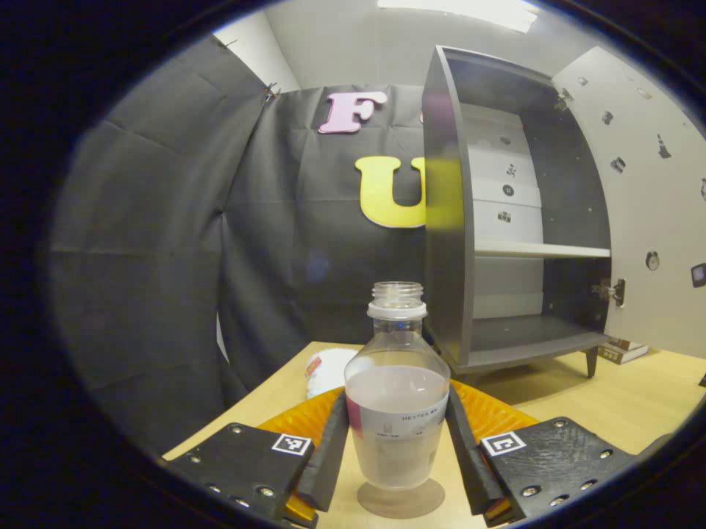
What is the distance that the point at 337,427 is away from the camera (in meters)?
0.091

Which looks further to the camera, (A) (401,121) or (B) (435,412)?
(A) (401,121)

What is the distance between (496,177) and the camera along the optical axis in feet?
1.867

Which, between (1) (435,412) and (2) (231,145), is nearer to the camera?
(1) (435,412)

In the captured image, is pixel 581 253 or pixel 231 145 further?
pixel 231 145

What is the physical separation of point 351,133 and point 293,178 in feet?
1.053

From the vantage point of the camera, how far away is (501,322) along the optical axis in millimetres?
484

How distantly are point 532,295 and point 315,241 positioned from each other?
719 mm

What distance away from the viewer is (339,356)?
408 millimetres

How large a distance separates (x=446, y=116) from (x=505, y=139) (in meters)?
0.412

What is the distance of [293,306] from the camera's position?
78.4 cm

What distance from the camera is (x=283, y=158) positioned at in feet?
2.746

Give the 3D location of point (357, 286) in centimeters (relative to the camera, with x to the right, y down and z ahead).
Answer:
(1.2, 8.1, 77.1)

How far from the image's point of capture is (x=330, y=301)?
776 millimetres

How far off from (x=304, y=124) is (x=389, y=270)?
0.808 m

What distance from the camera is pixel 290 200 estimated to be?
2.661ft

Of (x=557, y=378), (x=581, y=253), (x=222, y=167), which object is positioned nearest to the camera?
(x=581, y=253)

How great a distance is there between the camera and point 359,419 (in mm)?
102

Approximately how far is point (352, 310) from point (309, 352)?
21.4cm

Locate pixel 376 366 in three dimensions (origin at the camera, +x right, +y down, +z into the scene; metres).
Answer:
(0.010, 0.057, 0.107)

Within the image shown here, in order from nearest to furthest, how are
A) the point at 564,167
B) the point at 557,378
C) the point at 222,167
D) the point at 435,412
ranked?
the point at 435,412
the point at 557,378
the point at 564,167
the point at 222,167

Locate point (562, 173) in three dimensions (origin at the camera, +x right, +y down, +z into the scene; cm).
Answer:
(56.2, -30.4, 41.0)

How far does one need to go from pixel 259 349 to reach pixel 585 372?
1.032 metres
